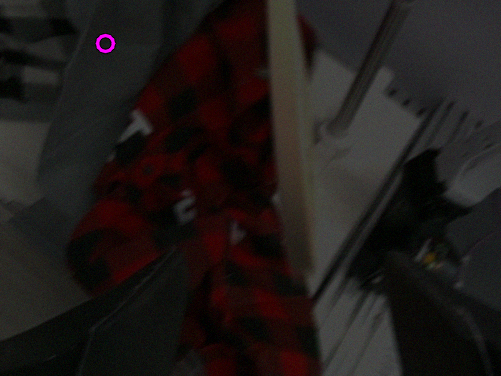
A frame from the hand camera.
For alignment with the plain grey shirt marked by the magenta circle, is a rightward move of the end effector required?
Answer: nope
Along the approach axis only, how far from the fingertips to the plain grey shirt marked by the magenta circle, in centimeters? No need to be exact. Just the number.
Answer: 32
